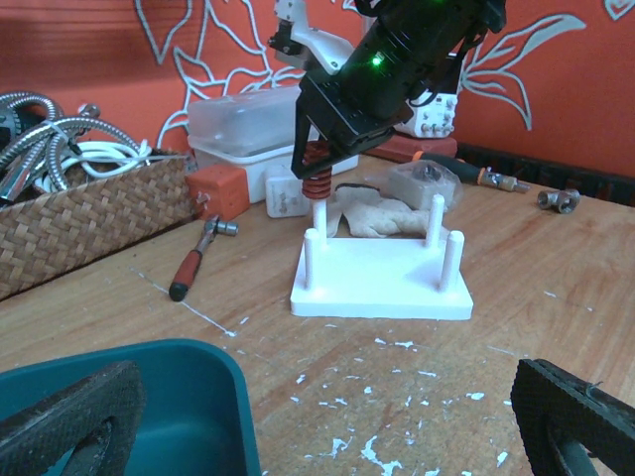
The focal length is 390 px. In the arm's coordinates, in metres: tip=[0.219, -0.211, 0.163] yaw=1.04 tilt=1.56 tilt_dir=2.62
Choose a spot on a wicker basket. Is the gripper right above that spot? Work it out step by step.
Wicker basket: pixel (58, 232)
Spot straight below the gripper: below the picture
Offset right in the picture: about -0.274 m
Offset up in the picture: about 0.274 m
Picture right, in the arm's axes = (cos(yaw), sin(yaw)) = (cos(1.04), sin(1.04)) = (0.506, 0.862)
Picture up, in the arm's axes = (-sin(yaw), cos(yaw)) = (-0.862, 0.506)
Move = offset right * picture right + offset up * picture up = -0.274 * (0.506, 0.862) + 0.274 * (-0.862, 0.506) = (-0.375, -0.098) m
New position = tip + move = (0.219, -0.211) + (-0.375, -0.098) = (-0.156, -0.309) m
Distance to move = sqrt((-0.375)^2 + (-0.098)^2) = 0.388 m
Lined up (within 0.02 m)? 0.388 >= 0.02, so no
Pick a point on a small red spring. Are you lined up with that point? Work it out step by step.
Small red spring: pixel (316, 187)
Spot straight below the gripper: below the picture
Offset right in the picture: about -0.015 m
Offset up in the picture: about 0.296 m
Picture right, in the arm's axes = (cos(yaw), sin(yaw)) = (cos(1.04), sin(1.04)) = (0.506, 0.862)
Picture up, in the arm's axes = (-sin(yaw), cos(yaw)) = (-0.862, 0.506)
Move = offset right * picture right + offset up * picture up = -0.015 * (0.506, 0.862) + 0.296 * (-0.862, 0.506) = (-0.263, 0.137) m
New position = tip + move = (0.219, -0.211) + (-0.263, 0.137) = (-0.044, -0.074) m
Distance to move = sqrt((-0.263)^2 + 0.137^2) = 0.297 m
Lined up (within 0.02 m)? 0.297 >= 0.02, so no
